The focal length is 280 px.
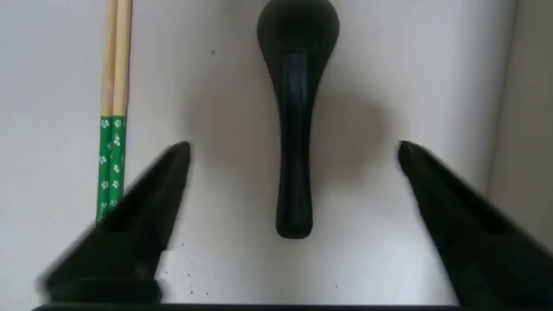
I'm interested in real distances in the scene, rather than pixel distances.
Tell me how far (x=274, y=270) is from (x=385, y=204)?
8.0 centimetres

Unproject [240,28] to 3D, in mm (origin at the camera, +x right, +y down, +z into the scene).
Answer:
(-20, -74, 164)

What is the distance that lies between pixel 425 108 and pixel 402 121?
0.58 inches

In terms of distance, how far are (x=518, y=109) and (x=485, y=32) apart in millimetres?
46

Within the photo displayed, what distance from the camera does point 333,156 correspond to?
0.170 m

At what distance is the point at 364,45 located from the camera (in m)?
0.159

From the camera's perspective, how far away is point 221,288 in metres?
0.182

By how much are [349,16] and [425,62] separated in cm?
5.0

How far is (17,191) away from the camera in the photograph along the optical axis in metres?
0.183

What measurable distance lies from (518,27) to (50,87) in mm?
264

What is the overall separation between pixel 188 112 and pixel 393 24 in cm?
12.9

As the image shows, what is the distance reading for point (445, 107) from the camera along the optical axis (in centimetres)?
16.2

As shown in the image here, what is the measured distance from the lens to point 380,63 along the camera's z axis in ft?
0.528

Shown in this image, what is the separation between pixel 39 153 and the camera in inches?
7.11

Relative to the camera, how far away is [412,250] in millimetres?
172

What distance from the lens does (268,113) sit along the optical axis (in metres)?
0.171

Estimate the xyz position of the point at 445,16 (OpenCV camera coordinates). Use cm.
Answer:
(9.0, -7.4, 15.0)

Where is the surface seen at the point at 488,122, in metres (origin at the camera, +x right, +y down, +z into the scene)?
(0.116, -0.018, 0.154)
